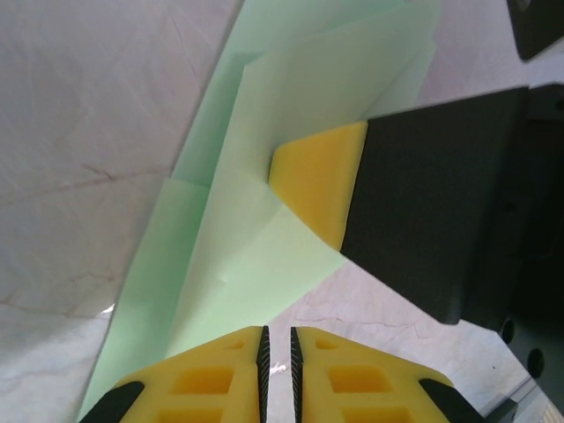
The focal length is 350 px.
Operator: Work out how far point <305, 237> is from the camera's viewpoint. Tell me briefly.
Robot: It's about 5.5 inches away.
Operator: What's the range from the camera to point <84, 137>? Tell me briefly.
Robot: About 3.4 inches.
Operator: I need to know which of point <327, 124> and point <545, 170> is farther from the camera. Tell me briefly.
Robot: The farther one is point <327, 124>.
